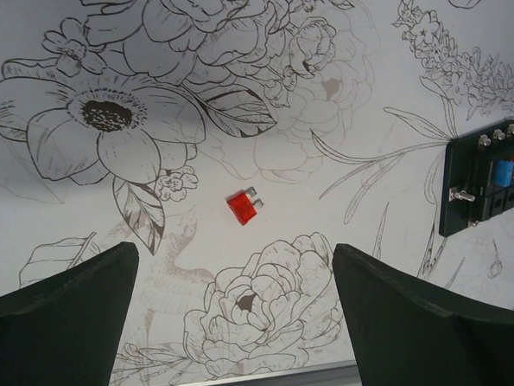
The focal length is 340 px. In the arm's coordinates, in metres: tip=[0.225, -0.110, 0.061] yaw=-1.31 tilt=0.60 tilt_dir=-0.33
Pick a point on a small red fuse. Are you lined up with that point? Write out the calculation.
Small red fuse: pixel (240, 203)
Spot straight below the gripper: (191, 203)
Error right in the image ≈ 0.030 m
Error up in the image ≈ -0.004 m
Image right, in the arm's axes = (cos(yaw), sin(yaw)) = (cos(-1.31), sin(-1.31)) = (0.258, -0.966)
Image up, in the arm's axes = (-sin(yaw), cos(yaw)) = (0.966, 0.258)
Move = error right * image right + error up * image up = 0.030 * (0.258, -0.966) + (-0.004) * (0.966, 0.258) = (0.004, -0.030) m
New position = tip + move = (0.225, -0.110) + (0.004, -0.030) = (0.229, -0.140) m
Distance to move = sqrt(0.004^2 + (-0.030)^2) = 0.030 m
Lined up (within 0.02 m)? 0.030 >= 0.02, so no
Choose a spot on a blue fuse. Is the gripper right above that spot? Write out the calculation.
Blue fuse: pixel (501, 179)
Spot straight below the gripper: (191, 203)
Error right in the image ≈ 0.232 m
Error up in the image ≈ -0.004 m
Image right, in the arm's axes = (cos(yaw), sin(yaw)) = (cos(-1.31), sin(-1.31)) = (0.258, -0.966)
Image up, in the arm's axes = (-sin(yaw), cos(yaw)) = (0.966, 0.258)
Move = error right * image right + error up * image up = 0.232 * (0.258, -0.966) + (-0.004) * (0.966, 0.258) = (0.056, -0.225) m
New position = tip + move = (0.225, -0.110) + (0.056, -0.225) = (0.281, -0.335) m
Distance to move = sqrt(0.056^2 + (-0.225)^2) = 0.232 m
Lined up (within 0.02 m)? 0.232 >= 0.02, so no
